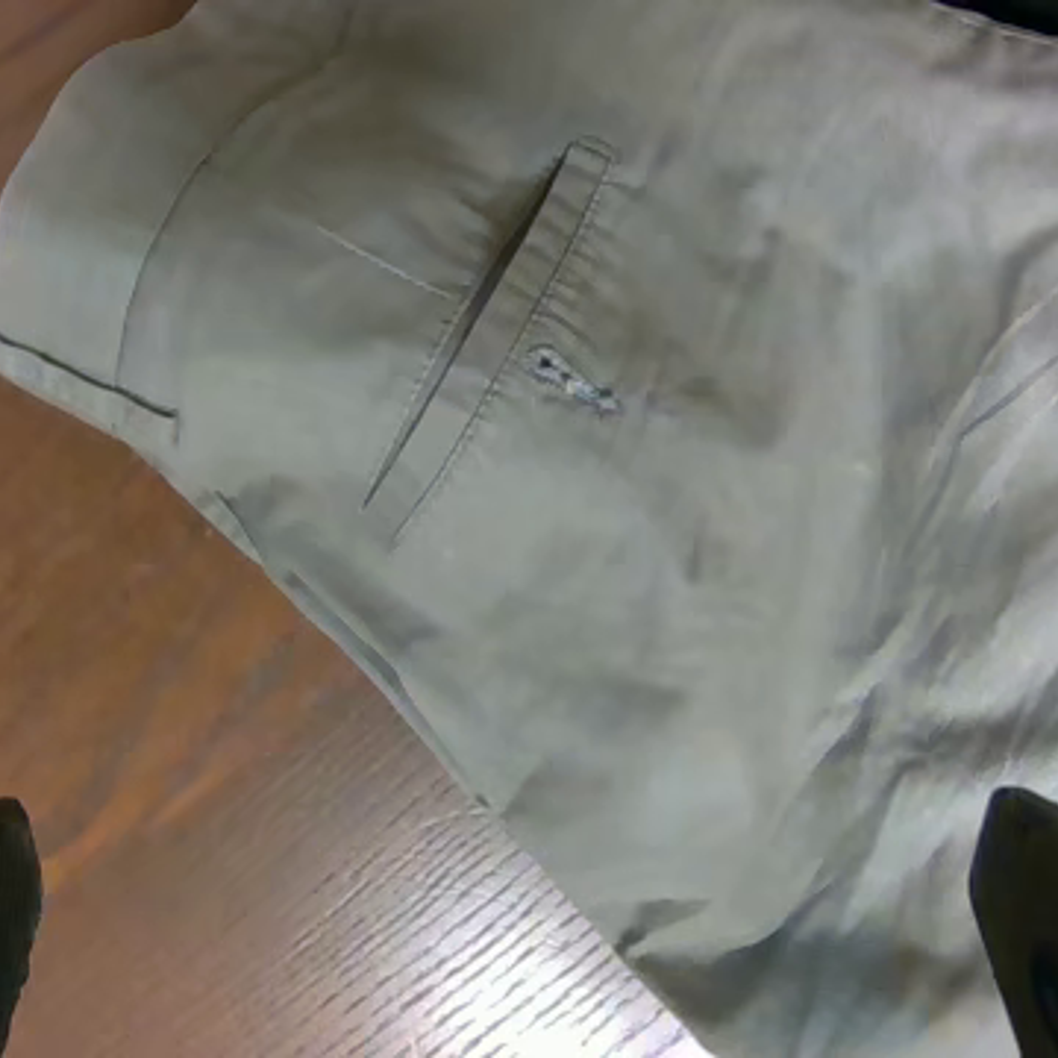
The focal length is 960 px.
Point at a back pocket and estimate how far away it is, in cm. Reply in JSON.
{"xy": [509, 295], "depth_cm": 21.6}
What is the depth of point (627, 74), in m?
0.229
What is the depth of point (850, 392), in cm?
23.1
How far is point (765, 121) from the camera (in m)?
0.225
